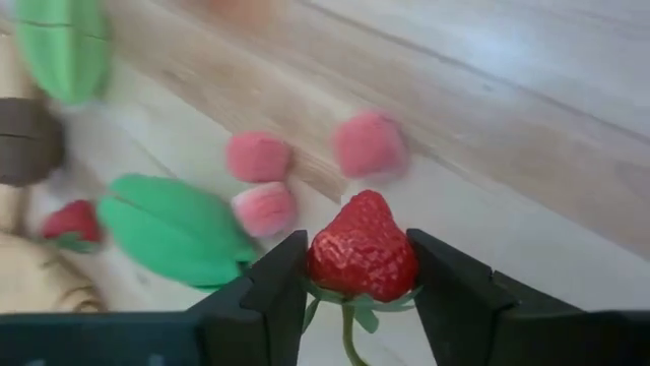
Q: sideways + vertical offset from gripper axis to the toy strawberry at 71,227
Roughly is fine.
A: 19cm to the left, then 5cm down
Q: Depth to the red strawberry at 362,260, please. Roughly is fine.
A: Roughly 9cm
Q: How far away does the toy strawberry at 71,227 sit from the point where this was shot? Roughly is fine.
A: Roughly 23cm
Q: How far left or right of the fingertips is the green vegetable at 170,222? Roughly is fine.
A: 9cm to the left
